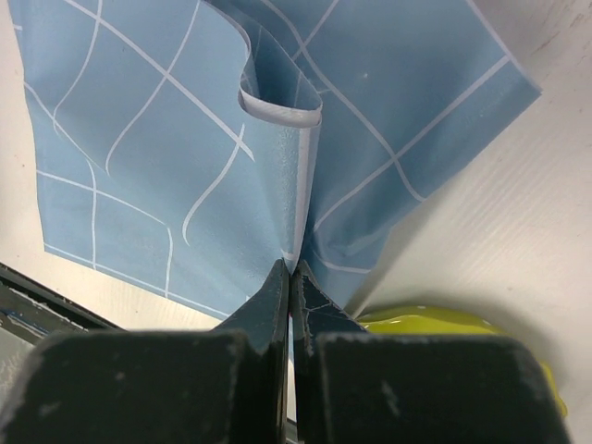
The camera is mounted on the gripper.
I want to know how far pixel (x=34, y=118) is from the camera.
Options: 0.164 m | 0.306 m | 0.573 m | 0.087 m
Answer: 0.306 m
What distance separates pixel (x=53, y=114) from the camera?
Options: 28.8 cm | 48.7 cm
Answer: 28.8 cm
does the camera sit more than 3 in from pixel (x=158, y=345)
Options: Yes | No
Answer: No
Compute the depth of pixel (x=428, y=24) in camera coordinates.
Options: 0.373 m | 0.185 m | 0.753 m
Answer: 0.185 m
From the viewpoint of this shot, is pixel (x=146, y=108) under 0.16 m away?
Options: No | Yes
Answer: No
